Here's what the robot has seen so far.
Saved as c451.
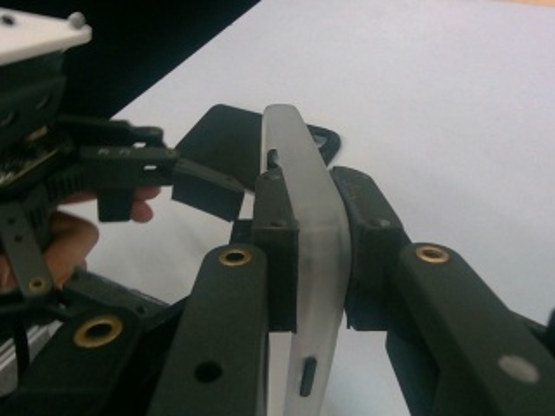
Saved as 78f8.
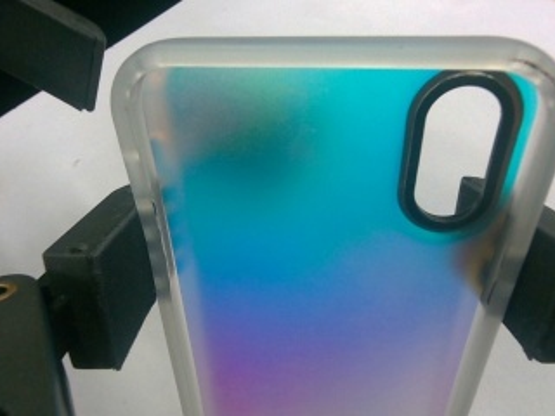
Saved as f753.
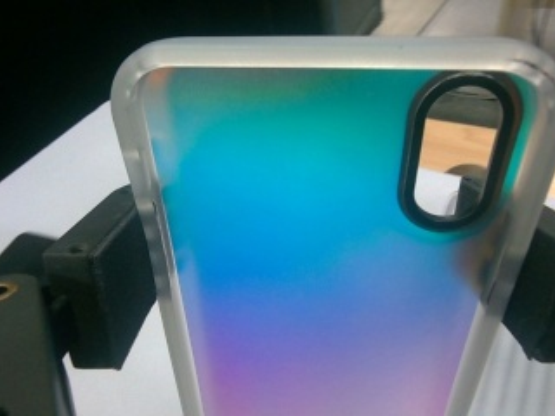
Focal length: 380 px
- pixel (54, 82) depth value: 966 mm.
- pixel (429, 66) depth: 64 mm.
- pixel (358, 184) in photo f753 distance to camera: 76 mm.
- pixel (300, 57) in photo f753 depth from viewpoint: 66 mm.
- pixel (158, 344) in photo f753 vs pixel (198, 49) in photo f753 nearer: Pixel (198, 49) in photo f753.
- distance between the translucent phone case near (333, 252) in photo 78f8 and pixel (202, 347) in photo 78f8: 41 mm.
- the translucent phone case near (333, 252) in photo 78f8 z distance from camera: 80 mm.
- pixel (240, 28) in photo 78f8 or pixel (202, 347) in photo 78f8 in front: Pixel (202, 347) in photo 78f8.
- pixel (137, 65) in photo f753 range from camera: 69 mm.
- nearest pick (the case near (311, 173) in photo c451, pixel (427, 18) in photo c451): The case near (311, 173) in photo c451.
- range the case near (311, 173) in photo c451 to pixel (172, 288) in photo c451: 222 mm.
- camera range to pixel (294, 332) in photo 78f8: 91 mm.
